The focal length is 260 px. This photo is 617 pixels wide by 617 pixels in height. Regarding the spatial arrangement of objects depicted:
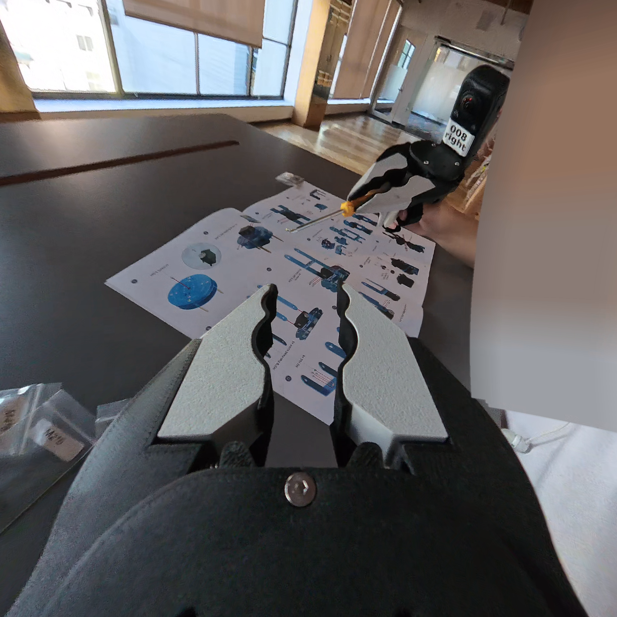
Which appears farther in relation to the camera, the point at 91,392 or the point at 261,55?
the point at 261,55

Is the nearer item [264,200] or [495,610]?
[495,610]

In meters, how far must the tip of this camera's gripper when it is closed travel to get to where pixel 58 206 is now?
0.329

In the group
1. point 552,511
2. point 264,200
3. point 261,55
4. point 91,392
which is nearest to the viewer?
point 91,392

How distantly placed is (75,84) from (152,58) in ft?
3.296

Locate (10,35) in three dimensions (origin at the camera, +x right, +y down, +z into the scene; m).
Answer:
(-2.476, -2.270, 2.153)

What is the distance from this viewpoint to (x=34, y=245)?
9.68 inches

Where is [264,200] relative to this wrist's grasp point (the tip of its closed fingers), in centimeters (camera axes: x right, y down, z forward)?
(-7.2, -16.3, 27.1)

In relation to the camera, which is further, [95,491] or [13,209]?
[13,209]

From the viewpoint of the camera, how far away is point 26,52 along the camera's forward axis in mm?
2276

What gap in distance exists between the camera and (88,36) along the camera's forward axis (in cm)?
256.0

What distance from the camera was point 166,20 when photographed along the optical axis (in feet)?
9.465

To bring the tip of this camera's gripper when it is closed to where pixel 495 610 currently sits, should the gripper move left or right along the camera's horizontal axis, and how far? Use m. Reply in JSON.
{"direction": "right", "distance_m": 0.027}

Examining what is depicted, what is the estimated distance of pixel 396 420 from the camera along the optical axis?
66 mm

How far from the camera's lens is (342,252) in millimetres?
373

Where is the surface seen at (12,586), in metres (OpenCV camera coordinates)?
(-0.133, 0.125, 0.116)

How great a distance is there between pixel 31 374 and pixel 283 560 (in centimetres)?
22.5

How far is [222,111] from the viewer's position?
4018 millimetres

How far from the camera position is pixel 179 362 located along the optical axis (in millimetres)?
84

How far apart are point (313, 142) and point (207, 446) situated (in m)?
5.715

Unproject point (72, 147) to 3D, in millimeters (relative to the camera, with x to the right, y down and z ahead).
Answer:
(-351, -238, 384)

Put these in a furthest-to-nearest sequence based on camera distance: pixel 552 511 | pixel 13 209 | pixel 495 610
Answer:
pixel 13 209 → pixel 552 511 → pixel 495 610

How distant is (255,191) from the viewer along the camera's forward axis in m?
0.442

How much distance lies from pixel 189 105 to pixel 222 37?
1082mm

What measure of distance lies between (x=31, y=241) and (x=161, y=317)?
6.16 inches

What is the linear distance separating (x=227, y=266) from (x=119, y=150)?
32.8 centimetres

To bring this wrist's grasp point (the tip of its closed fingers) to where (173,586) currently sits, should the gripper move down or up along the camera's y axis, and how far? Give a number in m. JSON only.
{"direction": "down", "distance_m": 0.057}
